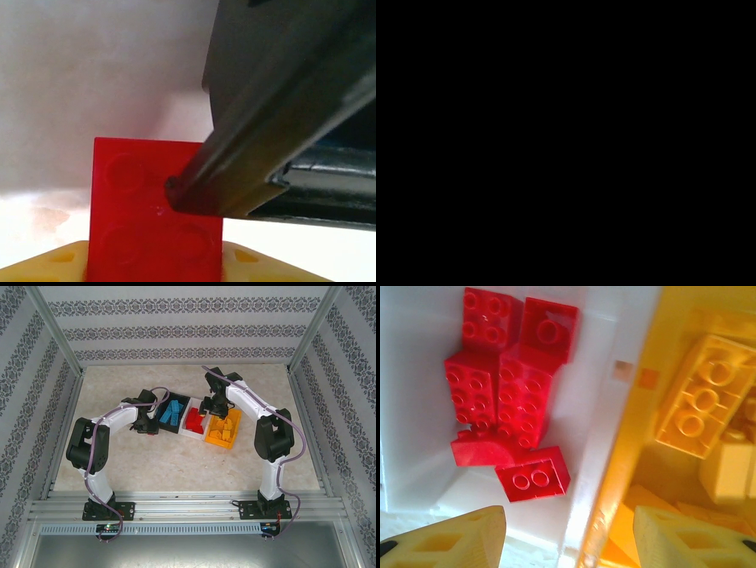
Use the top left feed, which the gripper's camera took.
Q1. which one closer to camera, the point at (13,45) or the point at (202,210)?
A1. The point at (202,210).

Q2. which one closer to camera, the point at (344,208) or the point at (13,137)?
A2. The point at (344,208).

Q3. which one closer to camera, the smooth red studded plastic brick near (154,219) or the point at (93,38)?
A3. The smooth red studded plastic brick near (154,219).

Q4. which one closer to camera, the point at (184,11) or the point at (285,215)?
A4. The point at (285,215).

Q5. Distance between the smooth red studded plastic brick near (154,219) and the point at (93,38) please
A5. About 58 mm.

